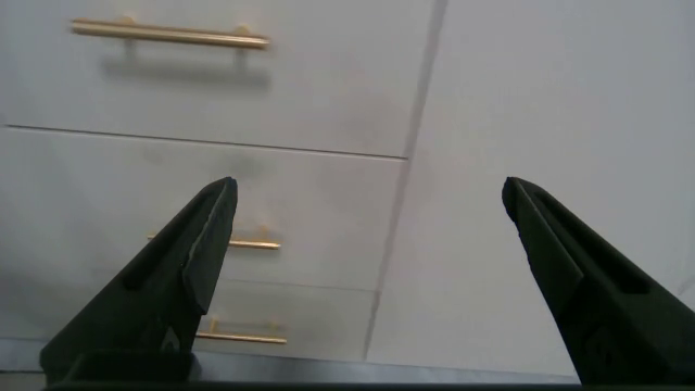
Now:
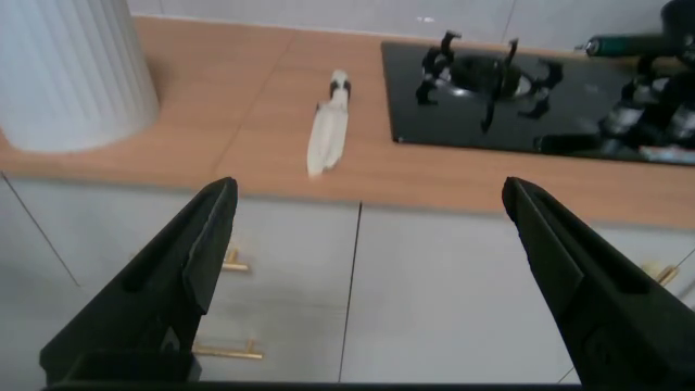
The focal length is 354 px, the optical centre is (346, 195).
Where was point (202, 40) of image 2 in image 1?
out of view
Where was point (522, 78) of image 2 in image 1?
out of view
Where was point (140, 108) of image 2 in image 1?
out of view
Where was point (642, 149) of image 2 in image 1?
out of view
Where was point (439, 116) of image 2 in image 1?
out of view
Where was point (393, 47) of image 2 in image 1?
out of view
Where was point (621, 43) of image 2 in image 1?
out of view
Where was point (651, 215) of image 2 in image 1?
out of view
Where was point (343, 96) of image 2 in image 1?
out of view
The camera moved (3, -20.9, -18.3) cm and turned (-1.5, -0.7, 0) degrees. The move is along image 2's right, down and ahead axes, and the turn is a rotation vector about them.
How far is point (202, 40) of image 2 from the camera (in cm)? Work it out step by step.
Match in image 1: out of view, so can't triangulate
Depth by eye ≈ 67.2 cm
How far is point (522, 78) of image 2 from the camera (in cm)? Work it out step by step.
Match in image 1: out of view, so can't triangulate
Depth by eye ≈ 59.2 cm
